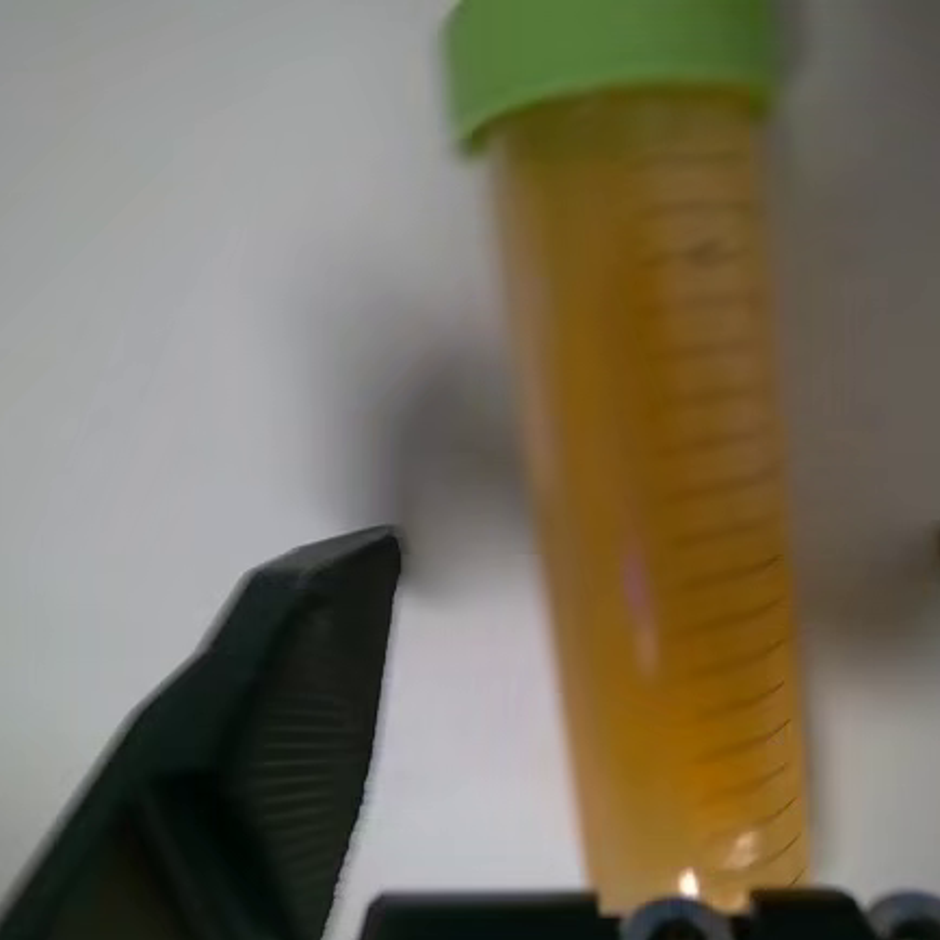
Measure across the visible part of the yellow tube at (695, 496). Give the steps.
Actual size ≈ 2.9 cm
Edges: (540, 517), (785, 485)
Size in the image = √((785 − 540)² + (517 − 485)²) = 247 px
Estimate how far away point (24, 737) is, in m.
0.13
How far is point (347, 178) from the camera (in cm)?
10.6
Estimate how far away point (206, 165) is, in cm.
10.7
